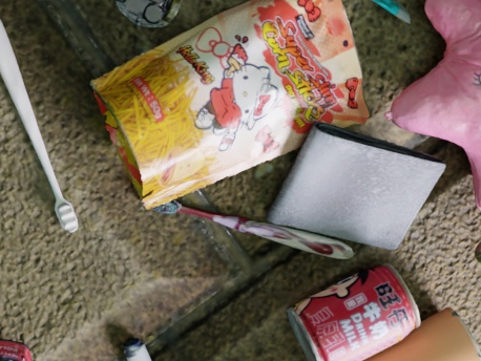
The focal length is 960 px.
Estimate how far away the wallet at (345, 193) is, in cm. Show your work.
Opposite edges: (290, 169), (421, 208)
Physical span: about 11.1 cm
Apparent span = sqrt((421 - 290)^2 + (208 - 169)^2) = 137 px
Depth = focal length * physical span / apparent span = 960 * 11.1 / 137 = 77.8 cm
